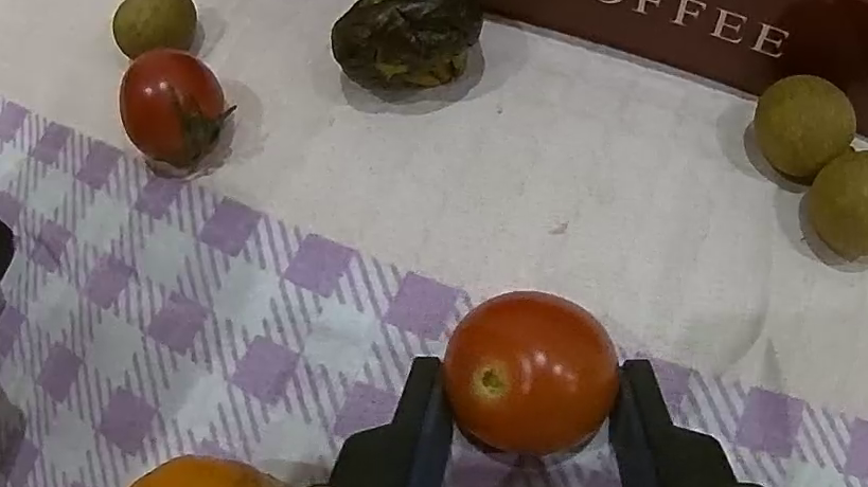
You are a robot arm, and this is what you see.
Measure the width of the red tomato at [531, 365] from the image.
Approx. 0.03m
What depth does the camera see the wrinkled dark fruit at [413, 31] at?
Approx. 0.14m
